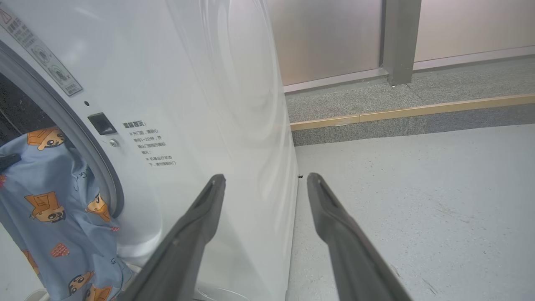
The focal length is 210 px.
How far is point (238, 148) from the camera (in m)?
0.271
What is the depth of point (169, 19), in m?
0.163
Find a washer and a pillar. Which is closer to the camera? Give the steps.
Washer: at (201, 104), depth ~ 19.8 cm
Pillar: at (397, 41), depth ~ 84.8 cm
Depths: 19.8 < 84.8
Closer: washer
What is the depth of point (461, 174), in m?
0.617
